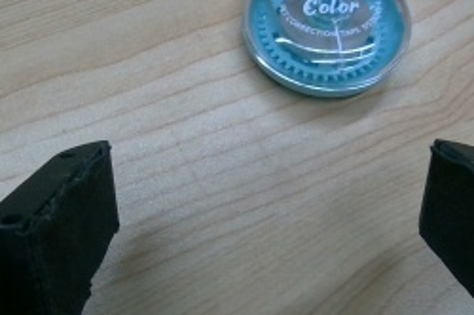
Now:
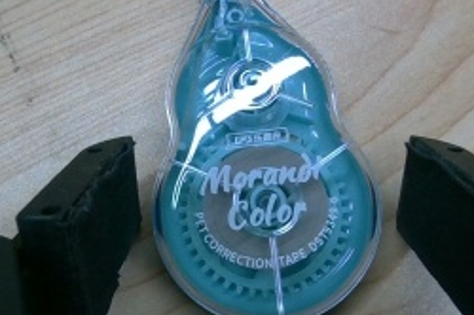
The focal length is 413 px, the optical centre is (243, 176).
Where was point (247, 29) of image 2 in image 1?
out of view
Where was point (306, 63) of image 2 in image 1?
out of view
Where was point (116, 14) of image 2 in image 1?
out of view
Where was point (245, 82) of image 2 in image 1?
out of view
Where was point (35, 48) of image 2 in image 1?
out of view
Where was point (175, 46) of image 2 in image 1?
out of view
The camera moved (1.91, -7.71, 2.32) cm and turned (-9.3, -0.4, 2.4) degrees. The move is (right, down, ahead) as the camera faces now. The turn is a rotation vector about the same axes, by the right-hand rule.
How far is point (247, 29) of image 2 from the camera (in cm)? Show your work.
In image 1: out of view, so can't triangulate
Depth ≈ 9.8 cm
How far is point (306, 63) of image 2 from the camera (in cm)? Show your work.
In image 1: out of view, so can't triangulate
Depth ≈ 9.6 cm
